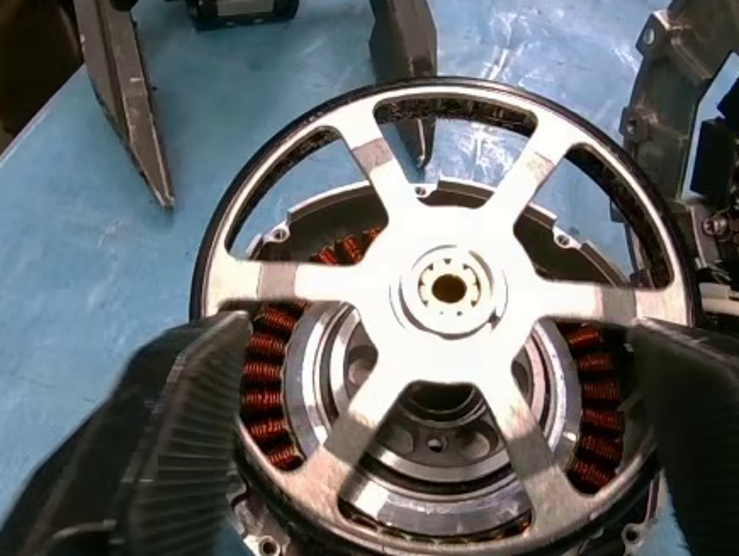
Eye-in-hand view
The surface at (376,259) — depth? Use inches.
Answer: 4.0 inches
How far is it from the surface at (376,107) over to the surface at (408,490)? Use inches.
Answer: 2.5 inches
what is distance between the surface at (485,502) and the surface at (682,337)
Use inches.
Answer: 1.7 inches
